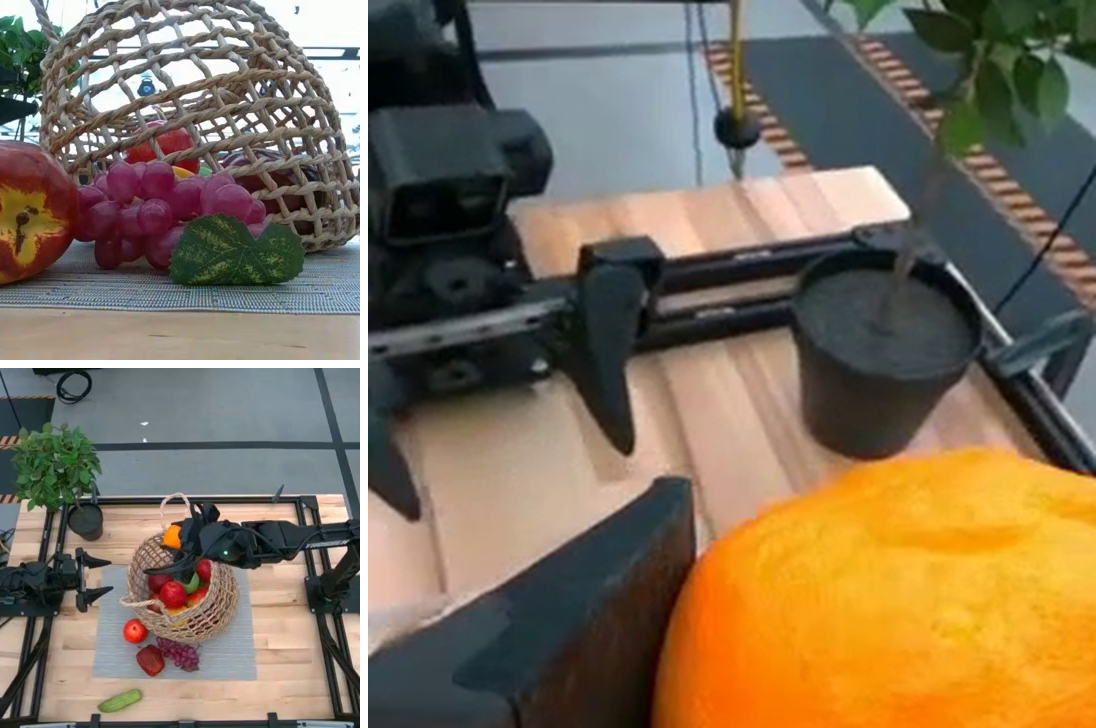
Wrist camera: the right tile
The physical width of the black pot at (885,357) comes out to 11.2cm.
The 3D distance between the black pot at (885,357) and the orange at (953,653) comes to 45.6cm.
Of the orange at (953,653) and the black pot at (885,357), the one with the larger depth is the black pot.
